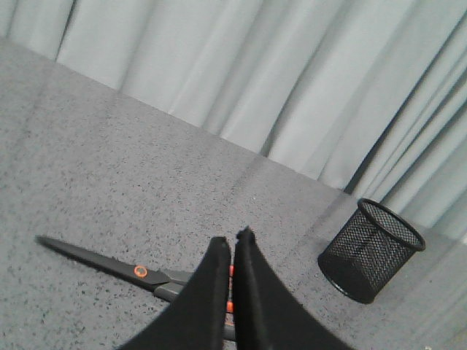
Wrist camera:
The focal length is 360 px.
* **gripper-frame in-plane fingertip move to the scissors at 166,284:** Left 2.1 inches and down 4.9 inches.
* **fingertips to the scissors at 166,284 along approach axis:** 5.6 inches.
